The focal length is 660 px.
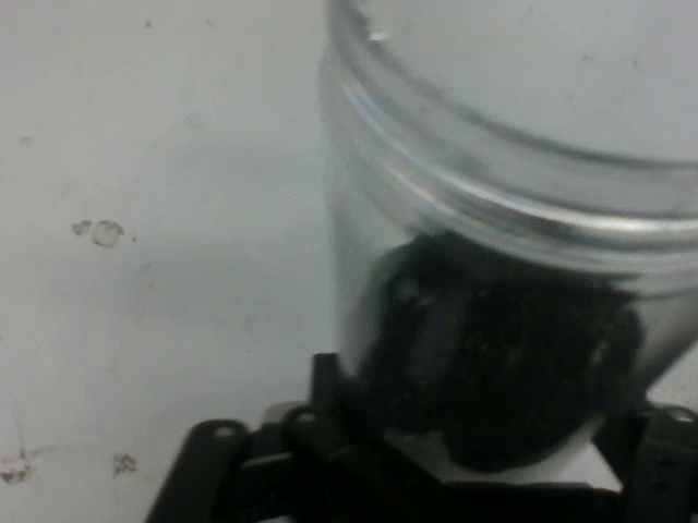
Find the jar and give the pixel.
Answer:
(490, 251)

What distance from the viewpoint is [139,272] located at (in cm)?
25.5

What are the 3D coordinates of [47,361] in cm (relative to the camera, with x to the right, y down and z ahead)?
(-10.7, 3.6, 23.6)

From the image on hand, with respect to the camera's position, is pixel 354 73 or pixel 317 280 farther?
pixel 354 73

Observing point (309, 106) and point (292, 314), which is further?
point (309, 106)

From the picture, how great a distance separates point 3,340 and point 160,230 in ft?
0.225

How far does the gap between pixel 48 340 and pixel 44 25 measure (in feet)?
0.576

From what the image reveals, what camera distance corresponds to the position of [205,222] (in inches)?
10.54

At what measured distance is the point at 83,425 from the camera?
224 mm

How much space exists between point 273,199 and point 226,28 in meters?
0.110

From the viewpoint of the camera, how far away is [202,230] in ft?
0.872

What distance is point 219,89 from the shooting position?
0.307 m

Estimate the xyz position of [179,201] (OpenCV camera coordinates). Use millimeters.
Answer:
(-70, -25, 273)

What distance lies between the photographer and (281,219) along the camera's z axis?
269mm

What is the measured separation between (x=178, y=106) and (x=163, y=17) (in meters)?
0.062

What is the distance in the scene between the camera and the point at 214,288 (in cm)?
25.2

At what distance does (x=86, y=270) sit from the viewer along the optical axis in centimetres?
25.6

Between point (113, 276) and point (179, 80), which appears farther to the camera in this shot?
point (179, 80)
